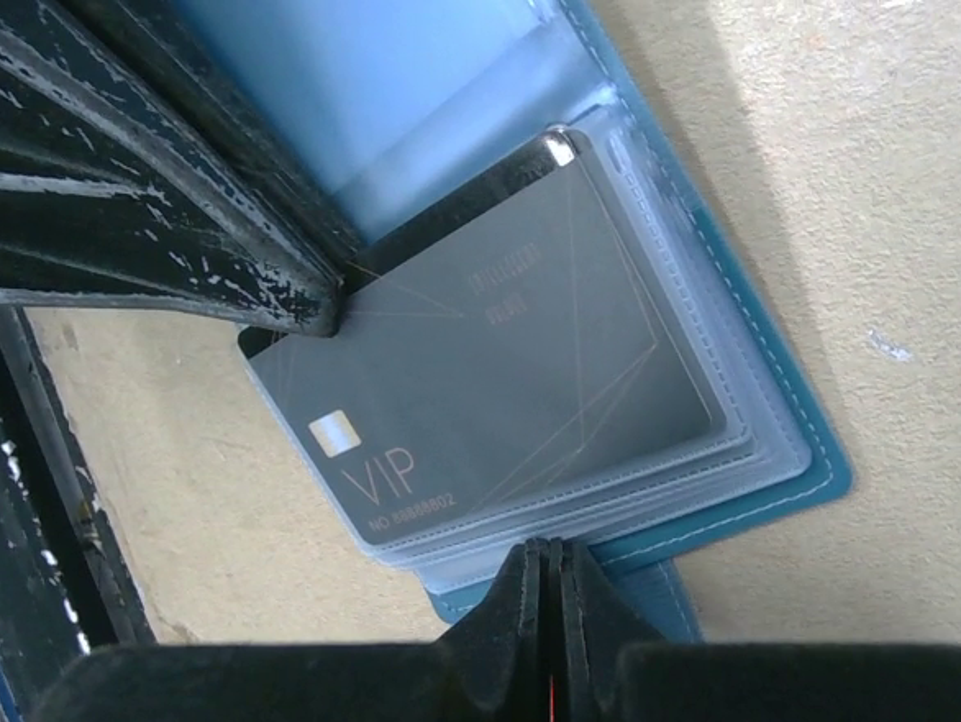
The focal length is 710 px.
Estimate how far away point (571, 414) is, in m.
0.134
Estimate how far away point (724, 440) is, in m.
0.128
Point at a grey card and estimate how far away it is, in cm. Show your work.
Position in the image: (505, 384)
Endpoints: (415, 256), (557, 493)
Size in the image = sqrt((557 - 415)**2 + (493 - 256)**2) = 276 px
Physical size ~ 5.3 cm
Depth = focal length * physical size / size in the image = 710 * 5.3 / 276 = 13.6 cm
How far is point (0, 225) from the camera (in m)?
0.118
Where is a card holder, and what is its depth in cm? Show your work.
Position in the image: (414, 118)
Endpoints: (260, 387), (672, 156)
Size in the image = sqrt((672 - 260)**2 + (387 - 156)**2) = 472 px
Physical size ~ 9.7 cm
Depth = focal length * physical size / size in the image = 710 * 9.7 / 472 = 14.6 cm
